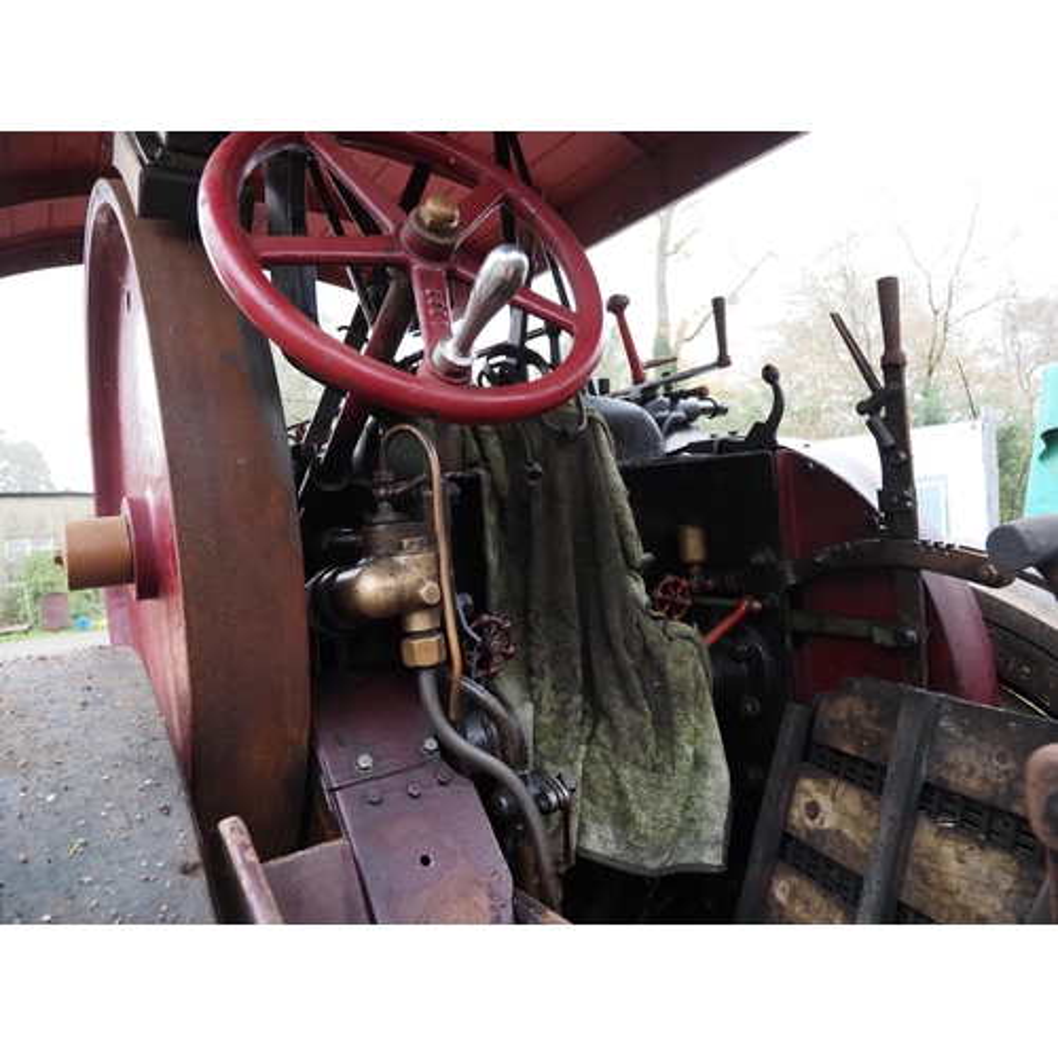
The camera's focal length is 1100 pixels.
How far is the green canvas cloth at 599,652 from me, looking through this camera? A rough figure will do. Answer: 1.7m
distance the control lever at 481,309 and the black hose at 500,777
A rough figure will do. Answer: 0.5m
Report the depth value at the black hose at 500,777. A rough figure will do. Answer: 1.2m
